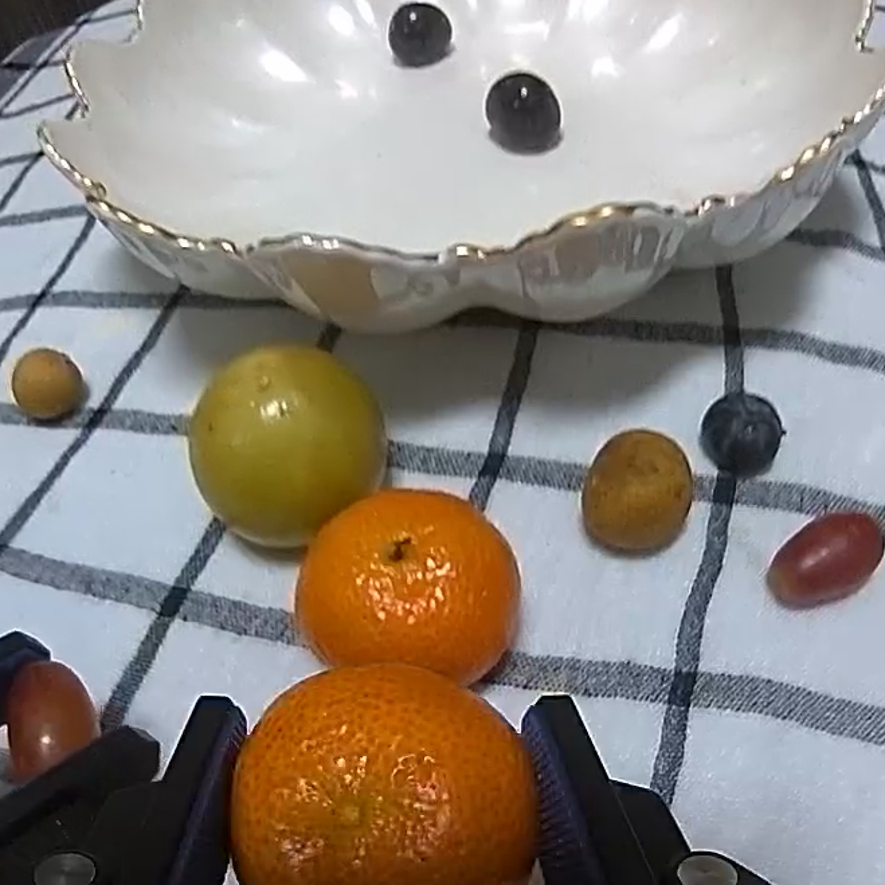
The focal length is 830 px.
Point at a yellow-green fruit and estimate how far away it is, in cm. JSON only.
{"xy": [285, 426], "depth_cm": 18.1}
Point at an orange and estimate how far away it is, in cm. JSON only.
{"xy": [382, 797], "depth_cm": 9.3}
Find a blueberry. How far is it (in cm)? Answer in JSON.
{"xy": [523, 110], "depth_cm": 26.0}
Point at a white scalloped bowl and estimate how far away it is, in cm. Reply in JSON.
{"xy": [254, 141], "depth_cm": 30.5}
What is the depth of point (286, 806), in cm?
9.5
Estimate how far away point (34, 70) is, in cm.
41.3
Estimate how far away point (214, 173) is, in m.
0.29
